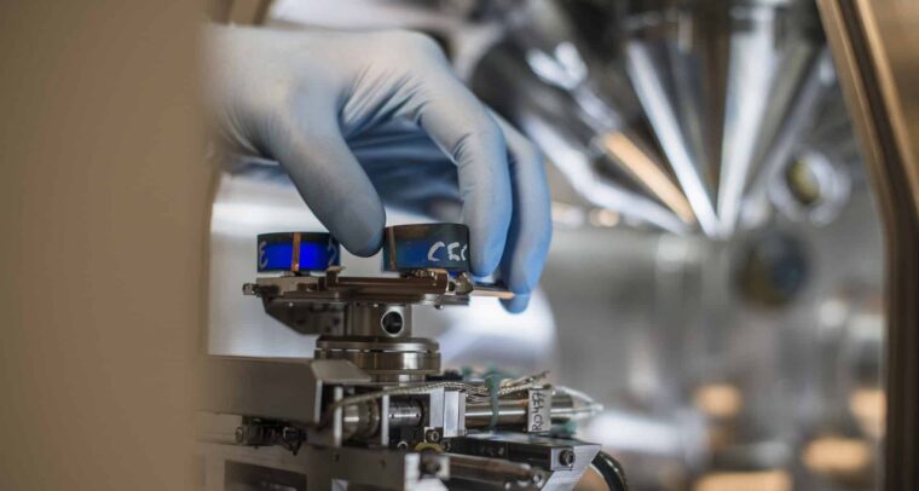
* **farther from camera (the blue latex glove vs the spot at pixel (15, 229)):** the blue latex glove
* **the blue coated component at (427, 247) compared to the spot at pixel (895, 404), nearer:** the blue coated component at (427, 247)
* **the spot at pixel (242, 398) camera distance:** 59.2 cm
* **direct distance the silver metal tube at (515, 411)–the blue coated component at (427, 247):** 7.5 cm
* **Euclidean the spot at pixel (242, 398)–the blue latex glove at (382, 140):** 19.5 cm
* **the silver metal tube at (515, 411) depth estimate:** 62.2 cm
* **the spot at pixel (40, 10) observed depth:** 55.3 cm
